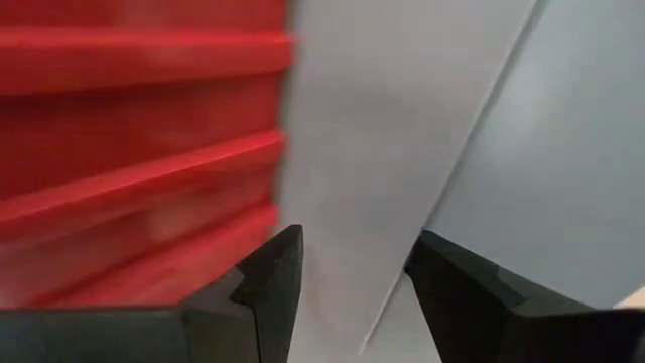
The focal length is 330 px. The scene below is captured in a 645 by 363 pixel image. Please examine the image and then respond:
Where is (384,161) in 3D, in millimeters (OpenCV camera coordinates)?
(18, -7, 102)

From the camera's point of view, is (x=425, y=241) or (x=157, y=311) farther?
(x=425, y=241)

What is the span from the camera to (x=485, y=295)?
6.4 centimetres

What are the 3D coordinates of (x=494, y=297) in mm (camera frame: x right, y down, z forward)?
(32, 22, 62)

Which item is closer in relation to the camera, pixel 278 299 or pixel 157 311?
pixel 157 311

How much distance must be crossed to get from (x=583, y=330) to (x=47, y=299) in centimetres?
10.8

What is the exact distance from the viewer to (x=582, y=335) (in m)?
0.043

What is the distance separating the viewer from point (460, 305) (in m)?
0.074

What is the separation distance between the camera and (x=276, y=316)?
0.239 feet

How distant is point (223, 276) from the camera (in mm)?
70

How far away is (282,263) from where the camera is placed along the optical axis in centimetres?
7.7

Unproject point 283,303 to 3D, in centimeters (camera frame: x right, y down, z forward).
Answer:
(-1.0, 2.9, 7.8)

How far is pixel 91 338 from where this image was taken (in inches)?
1.41

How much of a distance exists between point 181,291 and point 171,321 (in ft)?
0.256

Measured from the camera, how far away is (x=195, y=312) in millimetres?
38

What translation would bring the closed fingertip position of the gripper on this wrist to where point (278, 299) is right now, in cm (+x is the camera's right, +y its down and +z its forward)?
(-2.2, 0.8, -3.5)

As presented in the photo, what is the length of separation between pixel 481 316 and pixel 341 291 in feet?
0.211

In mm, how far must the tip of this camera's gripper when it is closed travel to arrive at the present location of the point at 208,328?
73

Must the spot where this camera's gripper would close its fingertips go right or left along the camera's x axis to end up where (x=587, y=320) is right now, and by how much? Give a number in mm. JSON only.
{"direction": "right", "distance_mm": 24}

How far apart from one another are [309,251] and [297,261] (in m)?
0.032

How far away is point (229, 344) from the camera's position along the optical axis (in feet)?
0.156

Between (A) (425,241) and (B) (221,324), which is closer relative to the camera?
(B) (221,324)

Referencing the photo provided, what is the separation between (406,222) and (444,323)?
1.28 inches

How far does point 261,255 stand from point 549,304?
0.200 ft
